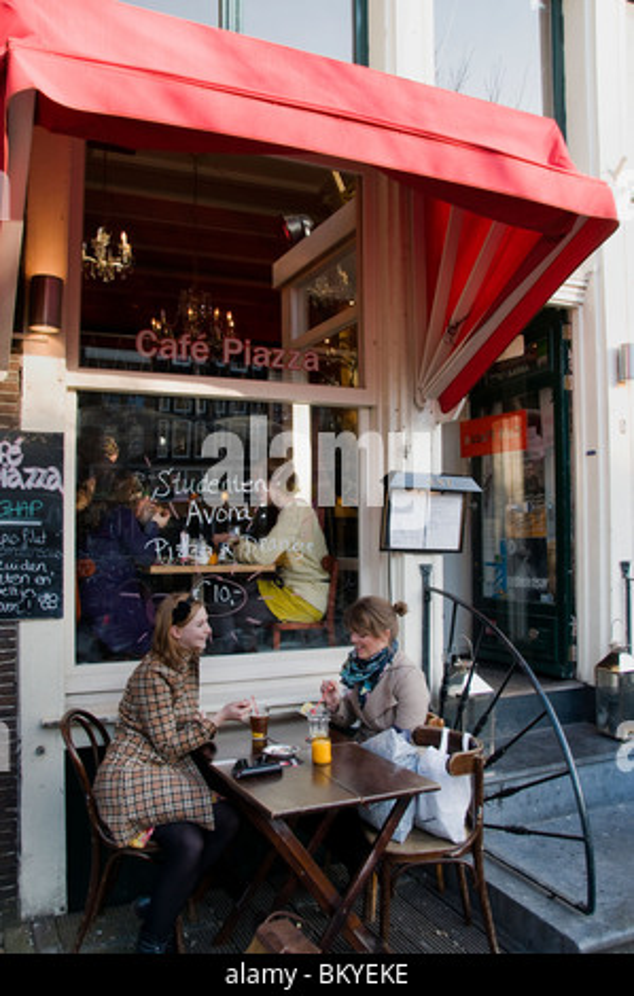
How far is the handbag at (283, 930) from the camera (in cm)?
180.4
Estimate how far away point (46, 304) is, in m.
3.637
